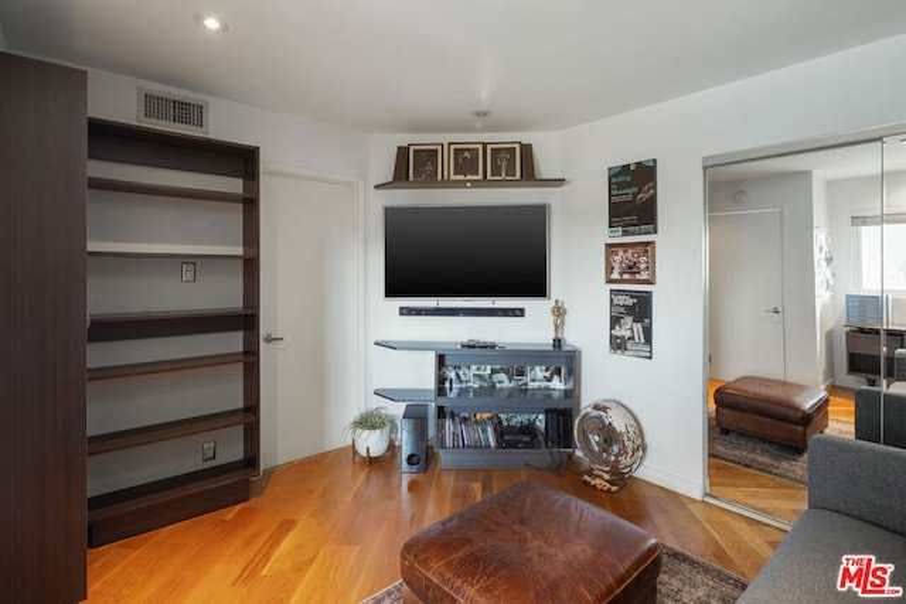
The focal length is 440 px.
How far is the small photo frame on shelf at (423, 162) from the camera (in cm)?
332.0
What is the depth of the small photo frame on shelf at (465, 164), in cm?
329.3
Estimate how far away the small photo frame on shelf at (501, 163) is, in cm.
328.2
